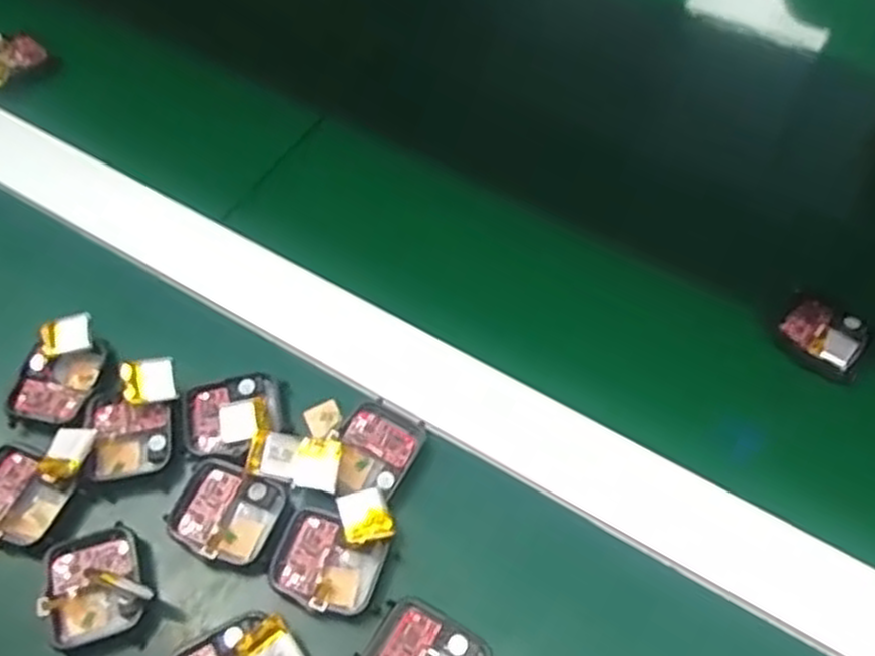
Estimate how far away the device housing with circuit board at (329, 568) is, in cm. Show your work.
Endpoints: (278, 542), (375, 588)
Actual span ≈ 4.3 cm
Span in the image = √((375 - 278)² + (588 - 542)²) = 107 px
Focal length ≈ 770 px
Distance = focal length × actual span / span in the image = 770 × 4.3 / 107 = 30.9 cm
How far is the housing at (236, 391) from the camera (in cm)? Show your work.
Endpoints: (182, 418), (283, 418)
Actual span ≈ 4.4 cm
Span in the image = 283 - 182 = 101 px
Distance = focal length × actual span / span in the image = 770 × 4.4 / 101 = 33.5 cm
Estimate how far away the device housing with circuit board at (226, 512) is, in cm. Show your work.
Endpoints: (245, 472), (200, 558)
Actual span ≈ 4.0 cm
Span in the image = √((245 - 200)² + (558 - 472)²) = 97 px
Distance = focal length × actual span / span in the image = 770 × 4.0 / 97 = 31.8 cm
